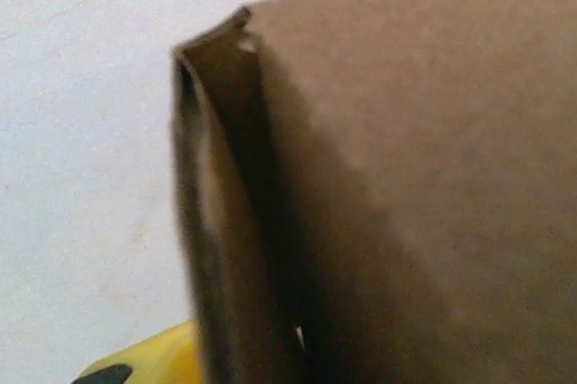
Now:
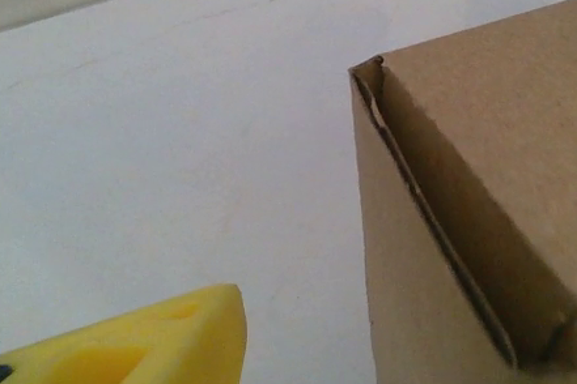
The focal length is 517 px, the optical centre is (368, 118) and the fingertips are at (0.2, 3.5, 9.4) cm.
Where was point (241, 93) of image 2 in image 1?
[157, 75]
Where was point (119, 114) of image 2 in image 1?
[8, 110]
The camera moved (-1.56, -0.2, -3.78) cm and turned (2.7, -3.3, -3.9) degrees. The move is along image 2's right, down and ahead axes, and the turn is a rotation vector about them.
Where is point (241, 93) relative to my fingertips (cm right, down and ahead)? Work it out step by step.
Same point in image 1: (157, 75)
Lens distortion: small
Corrected for the turn = (157, 75) rotated by (-2.7, 3.3, 3.9) degrees = (194, 87)
Disparity in x = 194 - 241 = -47 px
Pixels from centre = 194 - 368 = -174 px
Depth = (focal length * move right - pixels from centre * move ahead) / disparity = (517 * (-1.56) - (-174) * (-3.78)) / (-47) = (-806.52 - 657.72) / (-47) = -1464.24 / (-47) = 31.2 cm
Right of the camera = (x - centre x) * depth / focal length = (241 - 368) * 31.2 / 517 = -7.7 cm
Down from the camera = (y - centre y) * depth / focal length = (93 - 118) * 31.2 / 517 = -1.5 cm
From the fingertips = (right, down, depth) - fingertips = (-7.7, -1.5, 31.2) - (0.2, 3.5, 9.4) = (-7.9, -5.0, 21.8) cm
Would closing now pinch that exact spot? no
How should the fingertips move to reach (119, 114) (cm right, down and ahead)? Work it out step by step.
Same point in image 1: (8, 110)
Lens distortion: small
Corrected for the turn = (8, 110) rotated by (-2.7, 3.3, 3.9) degrees = (51, 112)
Disparity in x = 51 - 119 = -68 px
Pixels from centre = 51 - 368 = -317 px
Depth = (focal length * move right - pixels from centre * move ahead) / disparity = (517 * (-1.56) - (-317) * (-3.78)) / (-68) = (-806.52 - 1198.26) / (-68) = -2004.78 / (-68) = 29.5 cm
Right of the camera = (x - centre x) * depth / focal length = (119 - 368) * 29.5 / 517 = -14.2 cm
Down from the camera = (y - centre y) * depth / focal length = (114 - 118) * 29.5 / 517 = -0.2 cm
From the fingertips = (right, down, depth) - fingertips = (-14.2, -0.2, 29.5) - (0.2, 3.5, 9.4) = (-14.4, -3.7, 20.1) cm
Would closing now pinch that exact spot? no
